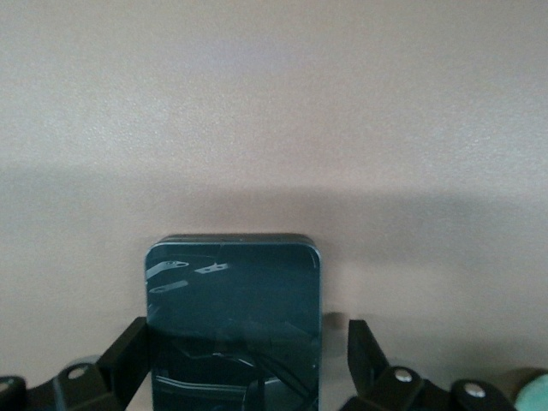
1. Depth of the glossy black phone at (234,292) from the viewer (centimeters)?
13.5 centimeters
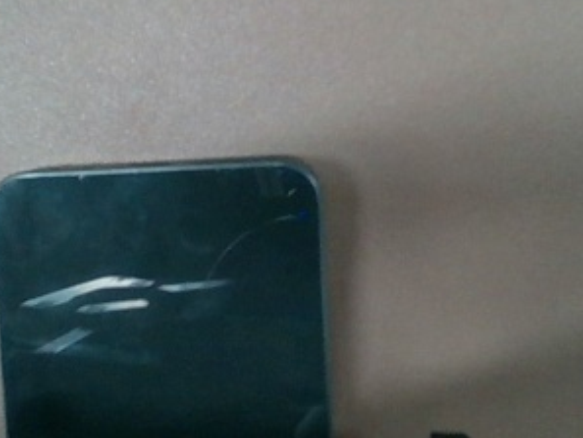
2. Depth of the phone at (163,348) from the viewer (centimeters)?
16.9 centimeters
